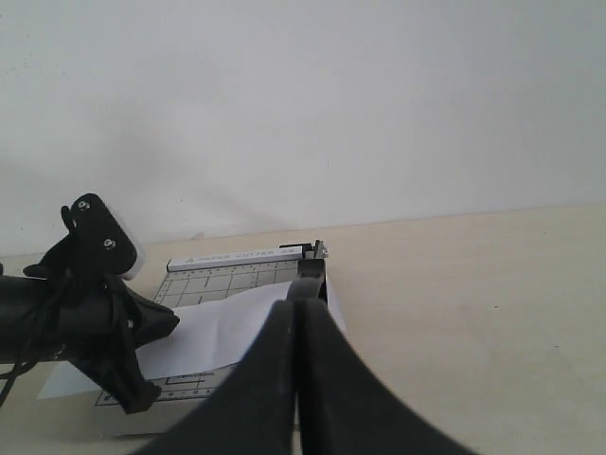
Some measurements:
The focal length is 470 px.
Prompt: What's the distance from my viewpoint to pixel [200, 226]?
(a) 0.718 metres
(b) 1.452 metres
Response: (a)

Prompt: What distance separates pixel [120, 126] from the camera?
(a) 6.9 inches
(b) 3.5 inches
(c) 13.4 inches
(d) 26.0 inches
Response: (d)

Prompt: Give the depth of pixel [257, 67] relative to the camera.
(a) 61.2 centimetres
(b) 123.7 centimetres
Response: (a)

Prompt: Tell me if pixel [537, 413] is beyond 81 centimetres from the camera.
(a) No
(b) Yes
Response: (a)

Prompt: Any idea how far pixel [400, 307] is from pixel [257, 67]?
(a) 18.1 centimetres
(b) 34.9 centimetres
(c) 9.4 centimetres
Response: (b)

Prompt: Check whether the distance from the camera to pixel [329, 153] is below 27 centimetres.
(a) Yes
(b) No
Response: (b)

